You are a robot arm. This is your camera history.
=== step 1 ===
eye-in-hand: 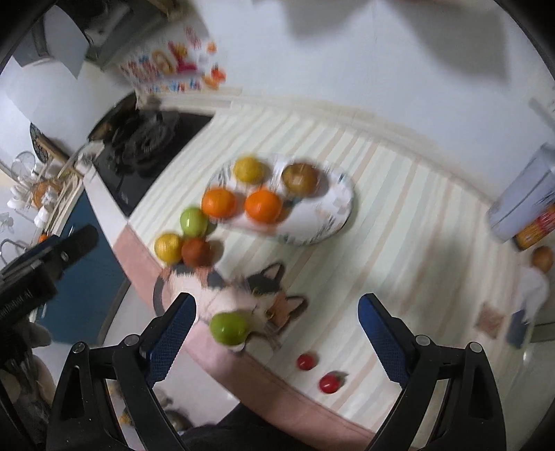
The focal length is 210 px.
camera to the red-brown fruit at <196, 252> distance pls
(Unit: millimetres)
334 mm
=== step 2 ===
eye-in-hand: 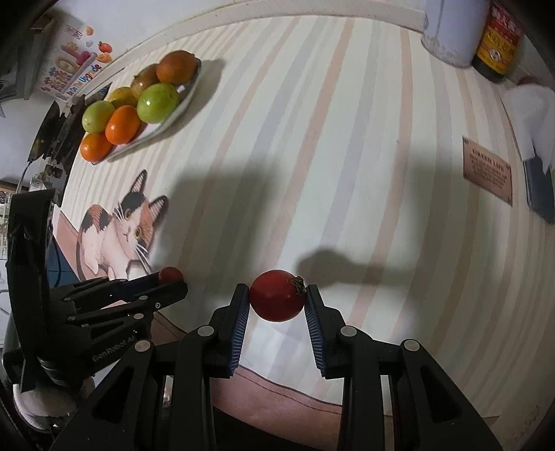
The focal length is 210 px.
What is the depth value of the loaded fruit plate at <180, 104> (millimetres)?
201 mm
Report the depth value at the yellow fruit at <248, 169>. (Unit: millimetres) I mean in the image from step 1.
360 mm
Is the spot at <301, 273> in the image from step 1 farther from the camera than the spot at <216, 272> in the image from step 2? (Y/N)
Y
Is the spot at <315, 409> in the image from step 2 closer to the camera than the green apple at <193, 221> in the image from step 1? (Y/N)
Y
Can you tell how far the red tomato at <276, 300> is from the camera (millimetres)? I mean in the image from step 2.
111 mm
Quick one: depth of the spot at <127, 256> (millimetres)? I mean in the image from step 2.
230 mm
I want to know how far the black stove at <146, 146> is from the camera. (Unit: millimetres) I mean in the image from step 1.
568 mm
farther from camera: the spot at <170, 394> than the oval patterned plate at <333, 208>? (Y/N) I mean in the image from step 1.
Y
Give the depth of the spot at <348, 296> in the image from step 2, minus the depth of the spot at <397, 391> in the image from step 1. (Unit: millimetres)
-65 mm
